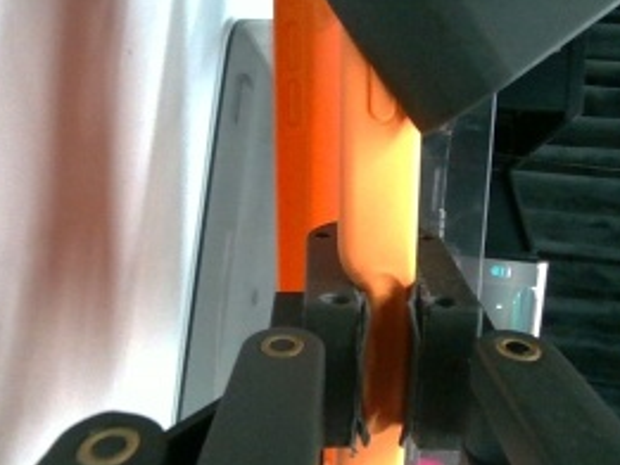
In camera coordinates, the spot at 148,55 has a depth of 140 mm.
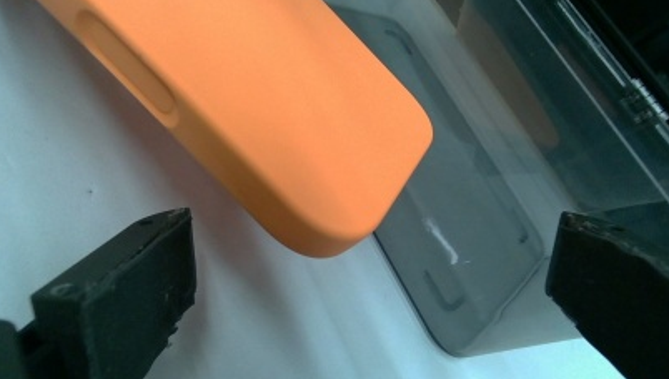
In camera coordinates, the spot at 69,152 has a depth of 110 mm.
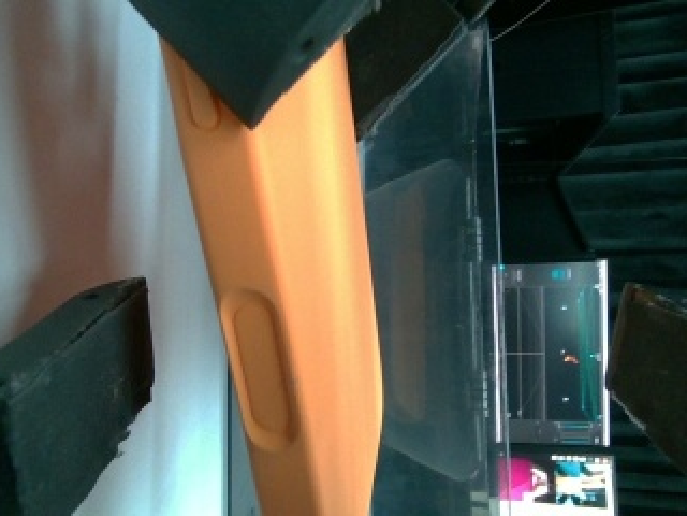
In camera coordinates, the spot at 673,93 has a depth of 1869 mm.
